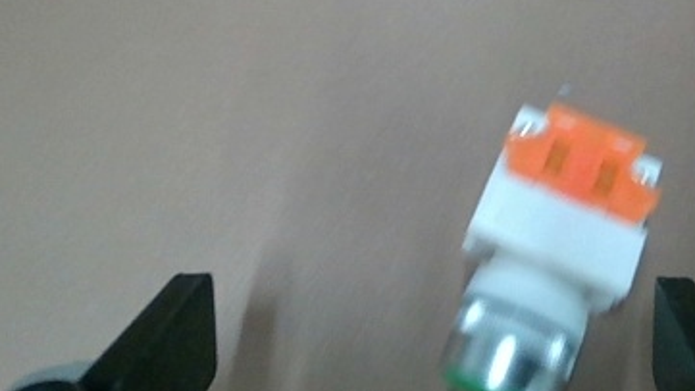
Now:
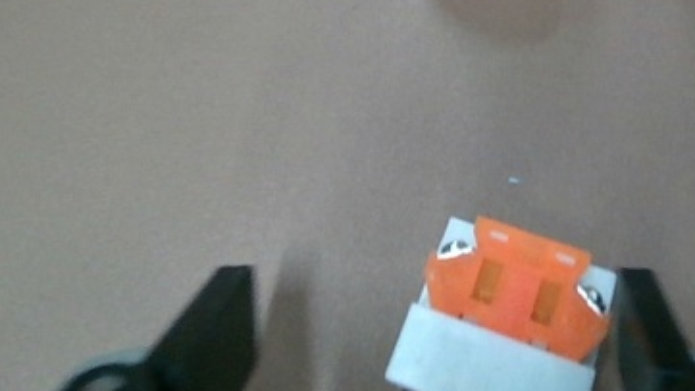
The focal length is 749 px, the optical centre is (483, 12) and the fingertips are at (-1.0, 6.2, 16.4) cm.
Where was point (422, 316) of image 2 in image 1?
[498, 185]
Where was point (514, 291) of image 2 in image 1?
[580, 166]
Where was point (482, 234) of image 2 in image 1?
[554, 117]
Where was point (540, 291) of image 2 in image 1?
[601, 168]
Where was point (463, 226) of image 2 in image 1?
[535, 112]
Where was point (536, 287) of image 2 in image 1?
[598, 164]
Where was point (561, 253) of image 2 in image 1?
[620, 138]
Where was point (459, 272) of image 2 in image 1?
[533, 148]
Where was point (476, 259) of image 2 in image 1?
[548, 138]
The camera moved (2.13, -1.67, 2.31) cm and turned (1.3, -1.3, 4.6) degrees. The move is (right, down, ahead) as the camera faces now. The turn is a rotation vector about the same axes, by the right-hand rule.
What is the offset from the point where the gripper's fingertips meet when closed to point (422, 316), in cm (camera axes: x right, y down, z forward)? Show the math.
Same point in image 1: (498, 185)
Lens distortion: small
Without the rotation = (498, 185) rotated by (-1.3, 1.3, -4.6) degrees = (530, 201)
Disparity in y = 201 − 316 = -115 px
Pixels from centre = 201 − 12 = 189 px
Depth = (focal length × move down − pixels from centre × move ahead) / disparity = (749 × (-1.67) − 189 × 2.31) / (-115) = (-1250.83 − 436.59) / (-115) = -1687.42 / (-115) = 14.7 cm
Right of the camera = (x − centre x) × depth / focal length = (422 − 483) × 14.7 / 749 = -1.2 cm
Down from the camera = (y − centre y) × depth / focal length = (316 − 12) × 14.7 / 749 = 6.0 cm
Offset = (right, down, depth) − fingertips = (-1.2, 6.0, 14.7) − (-1.0, 6.2, 16.4) = (-0.2, -0.2, -1.7) cm
Would the fingertips close on that exact spot? yes
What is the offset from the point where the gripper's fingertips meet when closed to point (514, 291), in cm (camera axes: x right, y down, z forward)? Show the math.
Same point in image 1: (580, 166)
Lens distortion: small
Without the rotation = (580, 166) rotated by (-1.3, 1.3, -4.6) degrees = (611, 175)
Disparity in y = 175 − 291 = -116 px
Pixels from centre = 175 − 12 = 163 px
Depth = (focal length × move down − pixels from centre × move ahead) / disparity = (749 × (-1.67) − 163 × 2.31) / (-116) = (-1250.83 − 376.53) / (-116) = -1627.36 / (-116) = 14.0 cm
Right of the camera = (x − centre x) × depth / focal length = (514 − 483) × 14.0 / 749 = 0.6 cm
Down from the camera = (y − centre y) × depth / focal length = (291 − 12) × 14.0 / 749 = 5.2 cm
Offset = (right, down, depth) − fingertips = (0.6, 5.2, 14.0) − (-1.0, 6.2, 16.4) = (1.6, -1.0, -2.4) cm
Would the fingertips close on that exact spot? maybe
